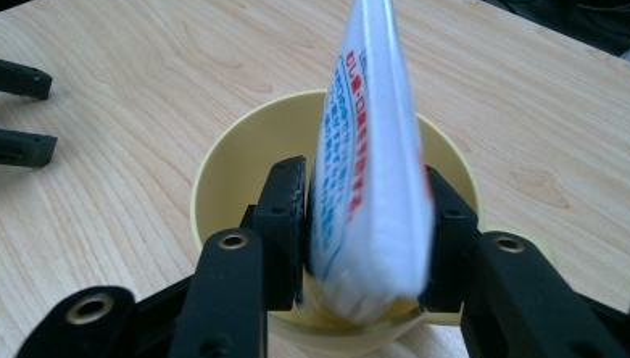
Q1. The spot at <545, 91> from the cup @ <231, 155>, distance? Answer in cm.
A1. 26.5 cm

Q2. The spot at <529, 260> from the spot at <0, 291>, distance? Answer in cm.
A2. 25.3 cm

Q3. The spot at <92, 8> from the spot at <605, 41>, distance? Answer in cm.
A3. 167.6 cm

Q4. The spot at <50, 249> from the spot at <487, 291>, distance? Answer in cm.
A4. 23.6 cm

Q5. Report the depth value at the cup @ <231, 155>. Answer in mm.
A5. 123 mm

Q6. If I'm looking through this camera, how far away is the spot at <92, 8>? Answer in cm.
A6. 35.8 cm

